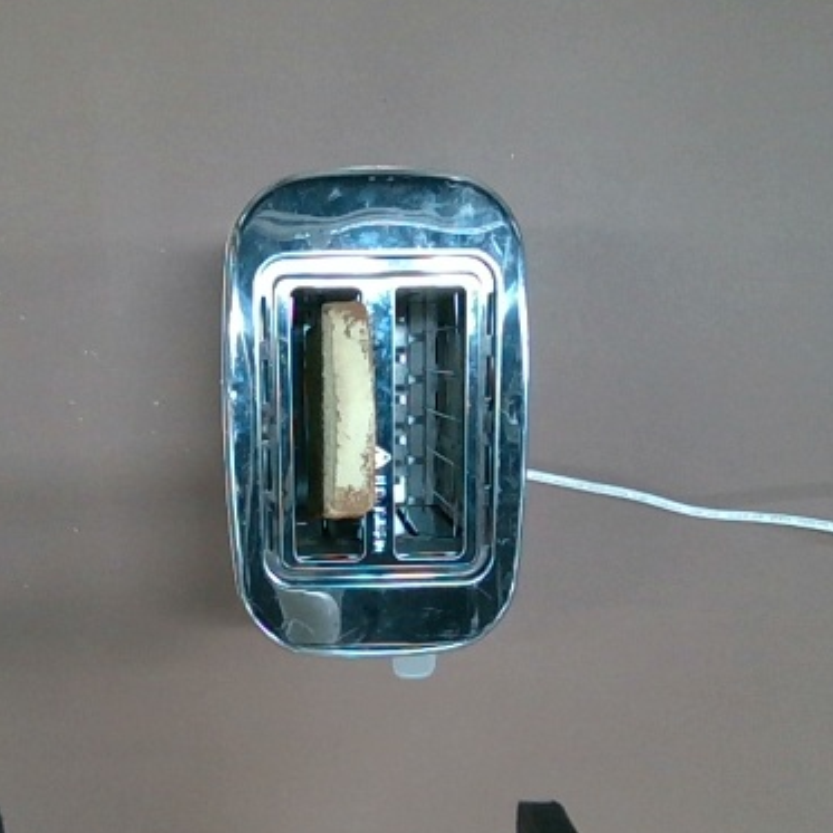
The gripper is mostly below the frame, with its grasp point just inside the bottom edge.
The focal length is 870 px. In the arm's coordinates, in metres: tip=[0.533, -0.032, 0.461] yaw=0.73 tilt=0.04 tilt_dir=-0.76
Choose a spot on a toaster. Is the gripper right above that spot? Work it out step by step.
Toaster: pixel (376, 336)
Where the gripper would land: (291, 531)
Error right in the image ≈ 0.044 m
Error up in the image ≈ 0.100 m
Image right, in the arm's axes = (cos(yaw), sin(yaw)) = (cos(0.73), sin(0.73)) = (0.745, 0.667)
Image up, in the arm's axes = (-sin(yaw), cos(yaw)) = (-0.667, 0.745)
Move = error right × image right + error up × image up = 0.044 × (0.745, 0.667) + 0.100 × (-0.667, 0.745) = (-0.034, 0.104) m
Goal = tip + move = (0.533, -0.032) + (-0.034, 0.104) = (0.499, 0.072) m
Distance to move = √((-0.034)² + 0.104²) = 0.109 m
Lined up (within 0.02 m)? 0.109 ≥ 0.02, so no
